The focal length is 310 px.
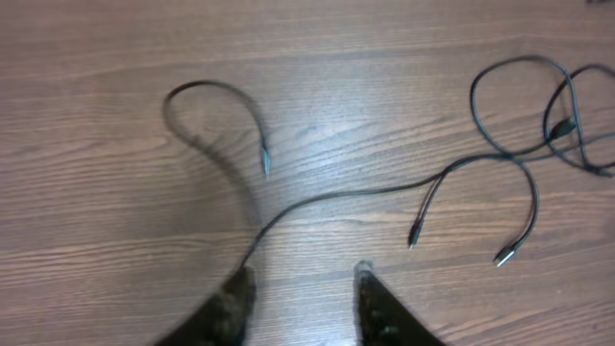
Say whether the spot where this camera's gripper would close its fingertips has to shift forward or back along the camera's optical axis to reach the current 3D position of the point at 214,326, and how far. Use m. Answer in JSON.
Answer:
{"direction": "back", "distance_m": 0.035}

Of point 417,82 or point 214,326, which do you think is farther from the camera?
point 417,82

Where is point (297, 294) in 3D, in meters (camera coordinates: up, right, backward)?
(-0.157, -0.014, -0.404)

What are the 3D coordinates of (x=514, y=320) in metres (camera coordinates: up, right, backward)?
(-0.207, 0.291, -0.435)

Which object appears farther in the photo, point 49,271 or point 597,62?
point 597,62

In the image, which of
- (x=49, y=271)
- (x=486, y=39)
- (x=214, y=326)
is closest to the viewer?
(x=214, y=326)

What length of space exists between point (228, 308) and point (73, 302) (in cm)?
42.9

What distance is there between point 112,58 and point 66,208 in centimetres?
19.0

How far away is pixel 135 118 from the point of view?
0.381 metres

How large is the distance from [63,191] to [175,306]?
19.4 cm

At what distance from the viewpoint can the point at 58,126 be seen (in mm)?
372

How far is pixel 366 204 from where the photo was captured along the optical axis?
16.18 inches

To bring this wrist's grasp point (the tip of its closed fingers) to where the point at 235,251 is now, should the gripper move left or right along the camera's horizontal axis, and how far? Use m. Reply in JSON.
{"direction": "left", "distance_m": 0.091}

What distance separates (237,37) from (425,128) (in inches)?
10.64

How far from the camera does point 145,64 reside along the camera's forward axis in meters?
0.381

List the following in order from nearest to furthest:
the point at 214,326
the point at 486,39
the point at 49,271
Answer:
the point at 214,326 < the point at 49,271 < the point at 486,39

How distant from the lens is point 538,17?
0.432m

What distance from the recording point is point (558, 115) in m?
0.437

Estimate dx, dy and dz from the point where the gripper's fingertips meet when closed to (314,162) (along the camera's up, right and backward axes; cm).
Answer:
(4.7, 0.9, -30.8)

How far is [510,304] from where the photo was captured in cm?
43.4

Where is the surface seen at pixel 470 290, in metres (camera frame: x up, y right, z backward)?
(-0.162, 0.224, -0.428)

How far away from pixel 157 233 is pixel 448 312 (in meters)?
0.399

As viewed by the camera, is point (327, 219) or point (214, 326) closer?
point (214, 326)

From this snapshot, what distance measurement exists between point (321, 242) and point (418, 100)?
228 mm

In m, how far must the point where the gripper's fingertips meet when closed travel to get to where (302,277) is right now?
0.325

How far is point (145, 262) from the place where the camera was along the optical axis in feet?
1.260

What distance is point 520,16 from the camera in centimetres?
42.9
